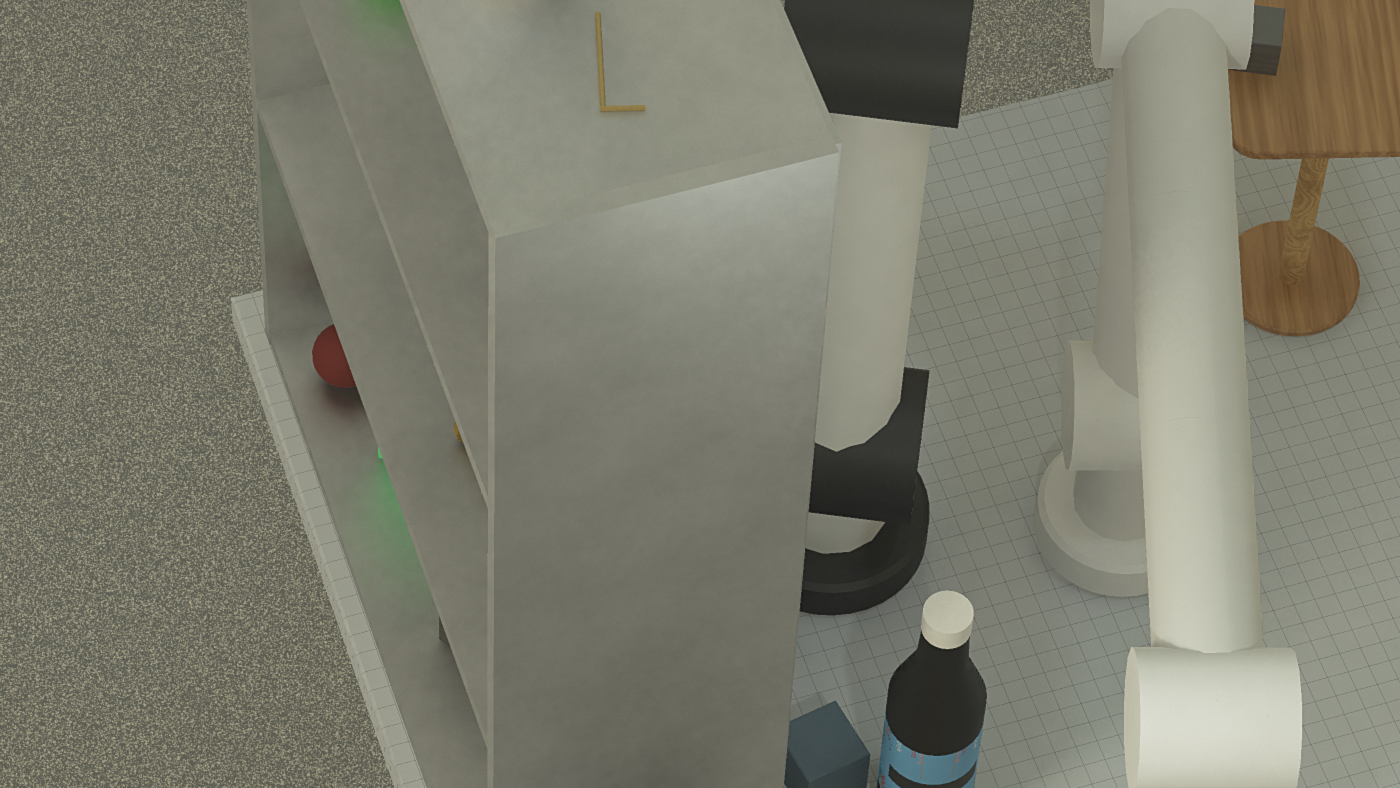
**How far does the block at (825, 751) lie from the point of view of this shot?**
The depth of the block at (825, 751) is 3.40m.

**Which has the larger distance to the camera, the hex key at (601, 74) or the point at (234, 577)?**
Between the hex key at (601, 74) and the point at (234, 577), the greater distance from the camera belongs to the point at (234, 577).

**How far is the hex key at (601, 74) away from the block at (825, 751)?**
Taking depth into account, the hex key at (601, 74) and the block at (825, 751) are 0.74m apart.

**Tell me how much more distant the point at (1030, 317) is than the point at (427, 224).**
From the camera, the point at (1030, 317) is more distant than the point at (427, 224) by 0.61m.

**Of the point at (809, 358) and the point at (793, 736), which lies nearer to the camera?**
Looking at the point at (809, 358) and the point at (793, 736), what sits nearer the lens is the point at (809, 358).

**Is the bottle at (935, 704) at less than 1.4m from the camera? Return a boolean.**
False

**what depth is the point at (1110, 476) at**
Relative to the camera, the point at (1110, 476) sits at a depth of 3.46m.

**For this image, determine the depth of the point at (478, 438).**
Looking through the camera, the point at (478, 438) is about 2.96m away.

